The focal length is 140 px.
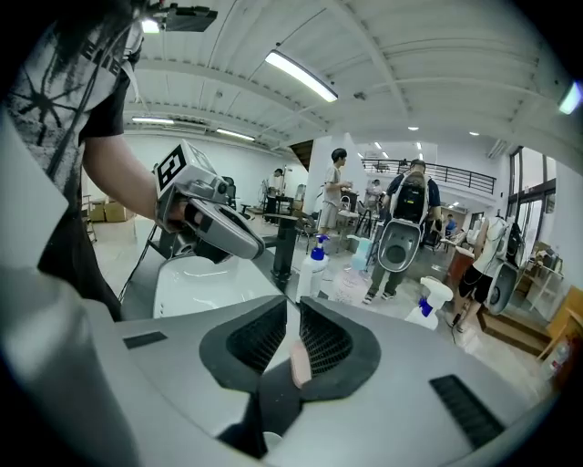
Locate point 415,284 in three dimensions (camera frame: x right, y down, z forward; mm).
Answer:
(1972, 898, 1686)

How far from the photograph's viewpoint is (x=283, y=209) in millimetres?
4372

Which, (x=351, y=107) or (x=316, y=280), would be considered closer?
(x=316, y=280)

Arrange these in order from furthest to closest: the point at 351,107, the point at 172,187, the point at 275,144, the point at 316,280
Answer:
the point at 275,144 > the point at 351,107 > the point at 316,280 > the point at 172,187

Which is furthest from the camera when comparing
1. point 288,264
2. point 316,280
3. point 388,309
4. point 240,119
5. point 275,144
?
point 275,144

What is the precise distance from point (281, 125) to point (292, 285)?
4.40 metres

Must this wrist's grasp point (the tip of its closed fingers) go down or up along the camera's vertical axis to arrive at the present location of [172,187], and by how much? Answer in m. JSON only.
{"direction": "up", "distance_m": 0.104}

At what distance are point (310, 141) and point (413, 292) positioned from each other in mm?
4518

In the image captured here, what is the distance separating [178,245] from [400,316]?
73.89 inches

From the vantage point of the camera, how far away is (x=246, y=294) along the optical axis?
1.107ft

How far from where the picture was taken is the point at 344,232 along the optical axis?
9.011 feet

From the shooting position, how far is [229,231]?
0.15 metres

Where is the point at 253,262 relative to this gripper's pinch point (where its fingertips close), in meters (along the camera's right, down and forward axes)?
(-0.132, 0.068, 0.366)

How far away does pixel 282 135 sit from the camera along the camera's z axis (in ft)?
13.38

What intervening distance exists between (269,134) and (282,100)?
182.9 centimetres

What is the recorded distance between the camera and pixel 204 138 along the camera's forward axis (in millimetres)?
3704

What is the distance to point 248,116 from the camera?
303.1 centimetres

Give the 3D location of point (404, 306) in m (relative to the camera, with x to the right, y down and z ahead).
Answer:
(1.335, 0.935, 1.259)

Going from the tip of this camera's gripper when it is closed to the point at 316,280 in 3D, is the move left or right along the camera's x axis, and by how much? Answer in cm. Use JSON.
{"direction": "right", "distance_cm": 6.1}

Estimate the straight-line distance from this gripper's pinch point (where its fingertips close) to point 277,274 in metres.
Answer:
0.32

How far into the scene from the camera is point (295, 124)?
3.28 meters

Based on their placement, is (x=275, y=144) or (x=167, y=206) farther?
(x=275, y=144)

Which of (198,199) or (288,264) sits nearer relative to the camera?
(198,199)

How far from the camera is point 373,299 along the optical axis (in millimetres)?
1390

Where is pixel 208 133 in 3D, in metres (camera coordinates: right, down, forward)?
(-2.879, -3.219, 3.728)

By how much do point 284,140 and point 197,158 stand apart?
192.99 inches

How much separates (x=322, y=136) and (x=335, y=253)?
293.7 centimetres
